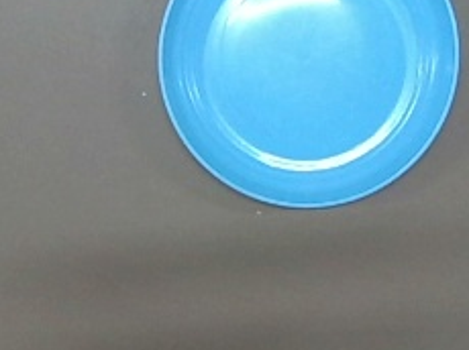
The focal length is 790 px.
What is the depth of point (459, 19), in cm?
53.7
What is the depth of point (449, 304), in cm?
56.7
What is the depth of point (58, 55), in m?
0.547
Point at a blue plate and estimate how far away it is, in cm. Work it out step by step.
Location: (308, 47)
Endpoints: (160, 56), (457, 56)
Size in the image = 457 - 160 = 297 px
Real size ≈ 19.6 cm
Distance from the camera = focal length · real size / size in the image = 790 · 19.6 / 297 = 52.1 cm
